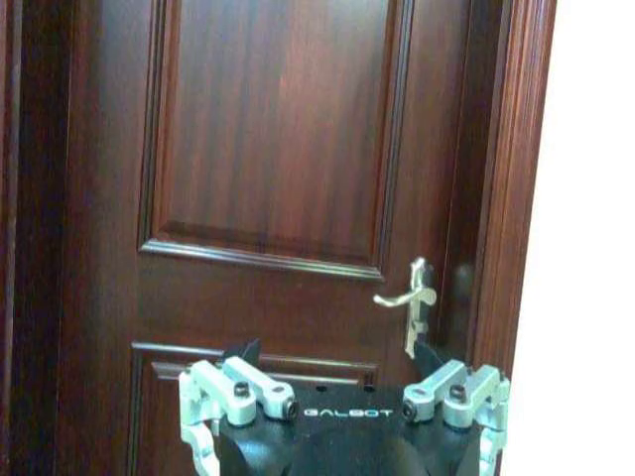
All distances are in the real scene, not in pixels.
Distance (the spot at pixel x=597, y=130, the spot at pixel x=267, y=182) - 22.6 inches.
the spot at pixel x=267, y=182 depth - 22.6 inches.
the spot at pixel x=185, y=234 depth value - 21.8 inches.
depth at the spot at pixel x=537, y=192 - 21.5 inches.
